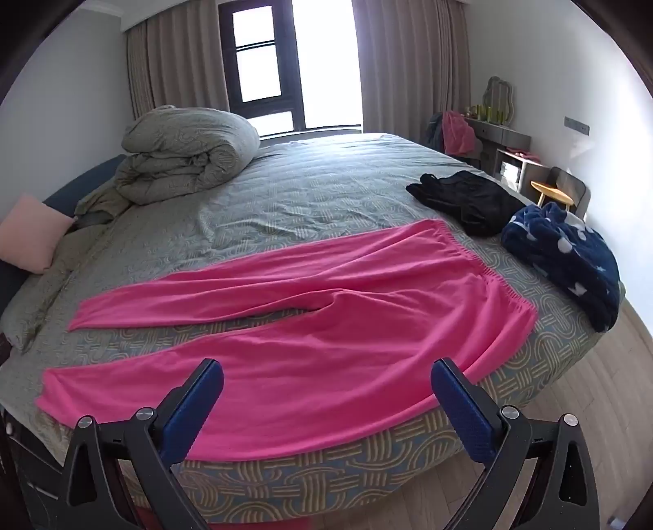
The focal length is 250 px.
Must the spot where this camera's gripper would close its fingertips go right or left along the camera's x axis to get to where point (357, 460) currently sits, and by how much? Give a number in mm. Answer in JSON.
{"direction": "right", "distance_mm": 26}

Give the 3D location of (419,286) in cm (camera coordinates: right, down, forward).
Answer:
(12.5, 0.2, 32.7)

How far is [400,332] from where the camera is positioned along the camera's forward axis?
27.7 centimetres

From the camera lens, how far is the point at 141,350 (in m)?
0.30

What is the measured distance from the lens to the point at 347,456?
189 millimetres

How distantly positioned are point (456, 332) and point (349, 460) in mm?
182

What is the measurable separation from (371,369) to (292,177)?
0.74 m

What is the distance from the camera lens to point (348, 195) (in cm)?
63.3

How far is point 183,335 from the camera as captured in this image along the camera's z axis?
0.31 m

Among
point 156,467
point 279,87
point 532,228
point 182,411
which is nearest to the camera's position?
point 156,467

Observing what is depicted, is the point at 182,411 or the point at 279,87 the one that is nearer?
the point at 182,411

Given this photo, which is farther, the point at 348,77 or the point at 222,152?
the point at 348,77

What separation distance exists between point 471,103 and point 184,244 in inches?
126.21

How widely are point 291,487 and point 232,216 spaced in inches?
24.60

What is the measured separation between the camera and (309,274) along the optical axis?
1.269 ft

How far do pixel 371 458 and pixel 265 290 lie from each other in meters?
0.25

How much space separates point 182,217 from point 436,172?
2.860ft

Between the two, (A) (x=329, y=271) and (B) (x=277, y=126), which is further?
(B) (x=277, y=126)

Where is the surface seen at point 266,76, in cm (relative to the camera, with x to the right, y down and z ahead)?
(-63.5, -215.0, 185.1)

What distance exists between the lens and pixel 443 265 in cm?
34.5

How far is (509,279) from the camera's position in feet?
1.08

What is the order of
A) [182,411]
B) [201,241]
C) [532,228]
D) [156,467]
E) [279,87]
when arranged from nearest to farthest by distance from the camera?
[156,467] < [182,411] < [532,228] < [201,241] < [279,87]

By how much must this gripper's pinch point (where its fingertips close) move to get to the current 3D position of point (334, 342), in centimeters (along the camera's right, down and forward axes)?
(0.6, 2.8, 15.0)

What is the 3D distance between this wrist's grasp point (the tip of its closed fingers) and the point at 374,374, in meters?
0.13

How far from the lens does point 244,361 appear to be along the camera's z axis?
26.8 centimetres

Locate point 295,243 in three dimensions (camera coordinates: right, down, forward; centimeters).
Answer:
(-6.3, -8.1, 47.5)

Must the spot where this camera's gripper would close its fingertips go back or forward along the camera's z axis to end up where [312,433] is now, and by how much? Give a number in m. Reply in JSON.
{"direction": "forward", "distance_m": 0.073}
